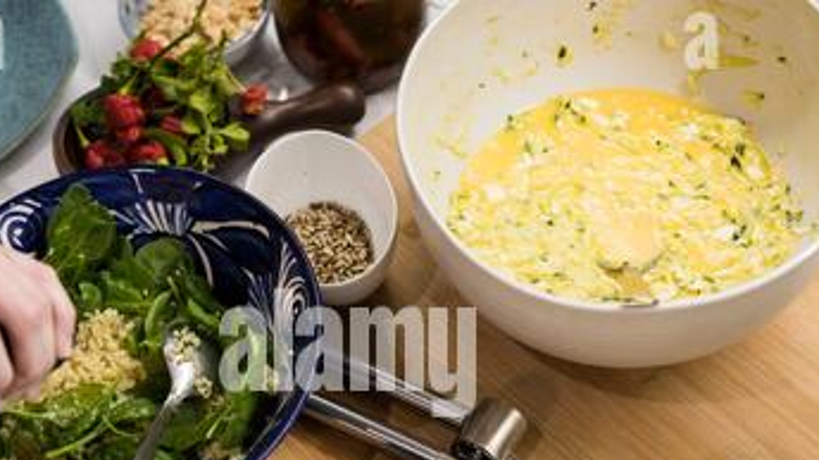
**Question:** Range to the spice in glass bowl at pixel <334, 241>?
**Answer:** Approximately 115.2 centimeters.

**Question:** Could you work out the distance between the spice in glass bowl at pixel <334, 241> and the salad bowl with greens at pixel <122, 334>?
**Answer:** Approximately 16.9 centimeters.

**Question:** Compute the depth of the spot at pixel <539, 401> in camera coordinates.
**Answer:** Approximately 108.3 centimeters.

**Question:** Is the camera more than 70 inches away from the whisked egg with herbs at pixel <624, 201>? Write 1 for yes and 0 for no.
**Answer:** 0

